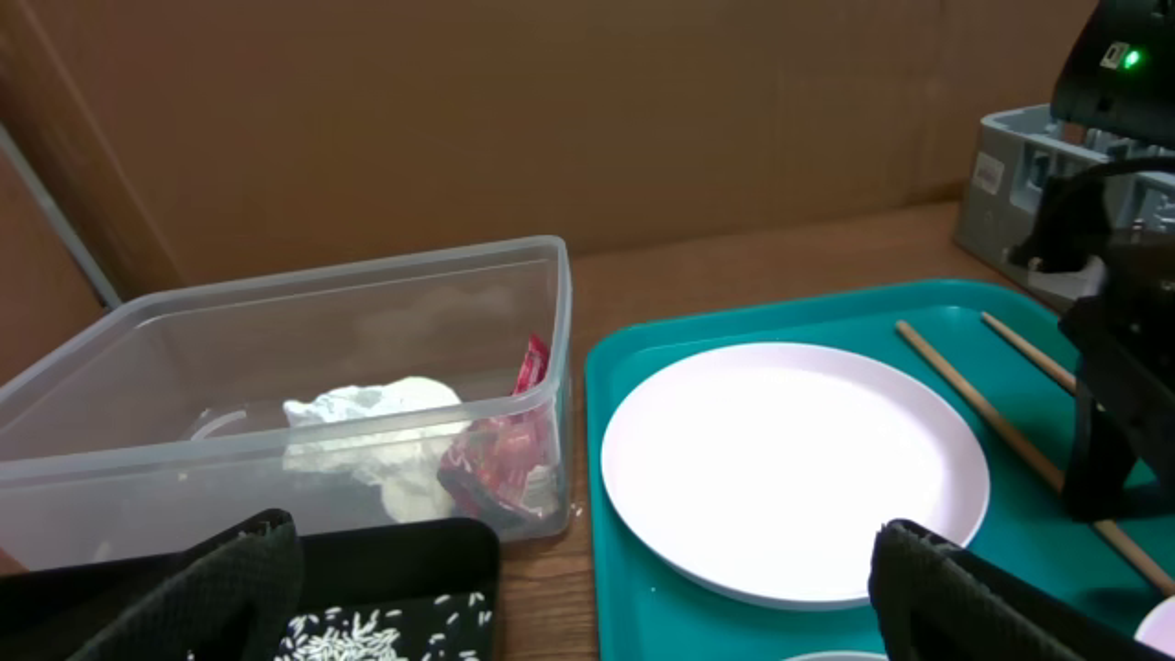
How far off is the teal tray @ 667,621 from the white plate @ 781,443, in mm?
About 122 mm apart.

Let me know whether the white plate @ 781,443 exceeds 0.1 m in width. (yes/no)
Yes

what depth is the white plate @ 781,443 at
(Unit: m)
0.331 m, roughly.

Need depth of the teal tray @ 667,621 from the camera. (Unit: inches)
10.1 in.

